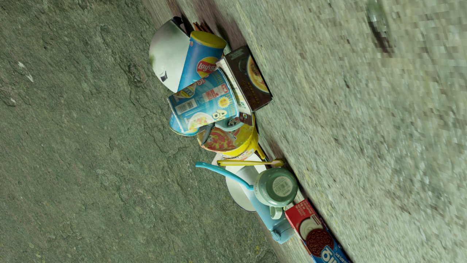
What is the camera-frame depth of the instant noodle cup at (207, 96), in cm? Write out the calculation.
Edges: (174, 116), (232, 90)
Actual size across the line of sight ≈ 11.7 cm
Size in the image = √((232 - 174)² + (116 - 90)²) = 64 px
Focal length ≈ 330 px
Distance = focal length × actual size / size in the image = 330 × 11.7 / 64 = 60.3 cm
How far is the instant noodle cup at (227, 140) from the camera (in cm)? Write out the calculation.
Edges: (197, 140), (258, 138)
Actual size across the line of sight ≈ 14.8 cm
Size in the image = √((258 - 197)² + (140 - 138)²) = 61 px
Distance = focal length × actual size / size in the image = 330 × 14.8 / 61 = 80.1 cm
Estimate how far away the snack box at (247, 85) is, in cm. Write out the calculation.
Edges: (221, 58), (253, 124)
Actual size across the line of sight ≈ 13.1 cm
Size in the image = √((253 - 221)² + (124 - 58)²) = 73 px
Distance = focal length × actual size / size in the image = 330 × 13.1 / 73 = 59.2 cm
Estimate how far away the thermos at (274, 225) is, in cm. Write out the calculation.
Edges: (242, 167), (287, 240)
Actual size across the line of sight ≈ 22.7 cm
Size in the image = √((287 - 242)² + (240 - 167)²) = 86 px
Distance = focal length × actual size / size in the image = 330 × 22.7 / 86 = 87.1 cm
